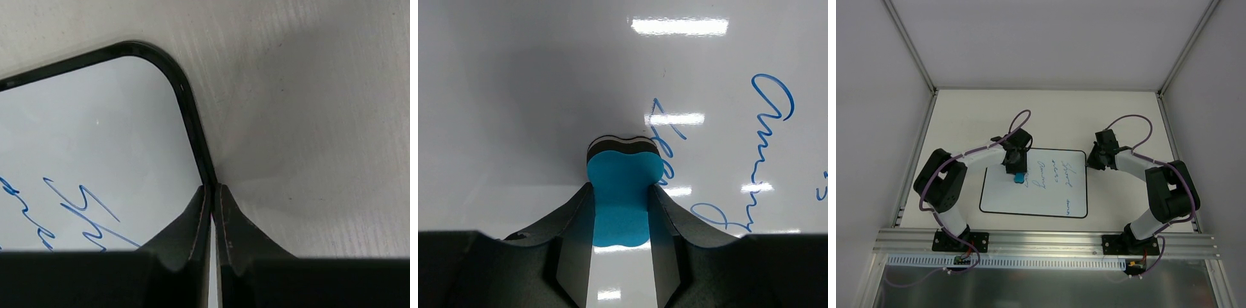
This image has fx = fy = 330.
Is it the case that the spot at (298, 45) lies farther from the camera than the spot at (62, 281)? Yes.
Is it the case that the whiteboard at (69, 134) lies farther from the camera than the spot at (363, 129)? Yes.
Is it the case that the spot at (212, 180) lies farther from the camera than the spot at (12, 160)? No.
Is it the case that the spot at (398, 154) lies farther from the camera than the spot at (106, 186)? No.
